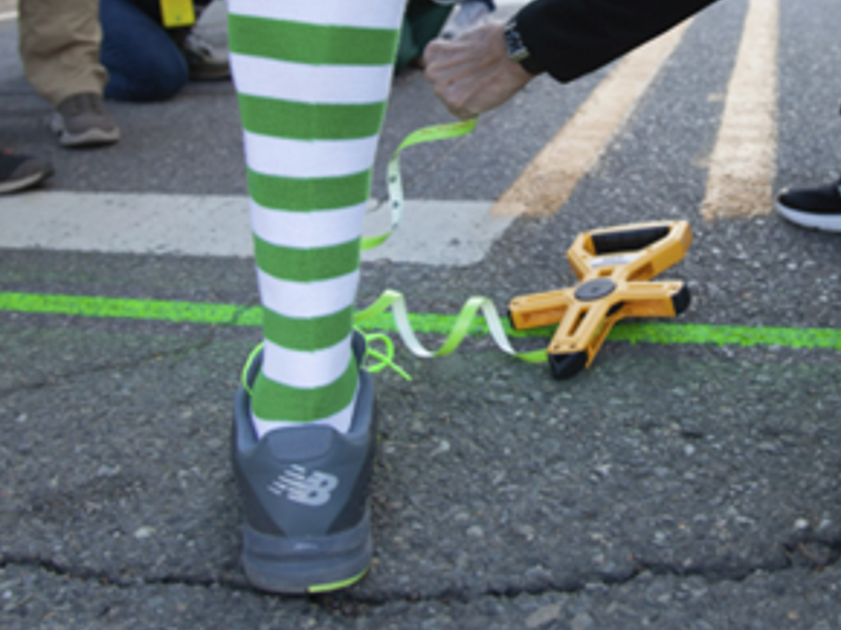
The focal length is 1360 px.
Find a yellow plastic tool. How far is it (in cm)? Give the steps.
Position in the image: (607, 291)
Edge pixels: (549, 349), (688, 227)
Apparent span = √((688 − 549)² + (349 − 227)²) = 185 px
True span ≈ 15.0 cm
Distance = focal length × true span ÷ apparent span = 1360 × 15.0 ÷ 185 = 110.3 cm
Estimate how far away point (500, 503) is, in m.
0.874
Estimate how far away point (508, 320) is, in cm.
114.7
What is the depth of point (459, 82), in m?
0.994
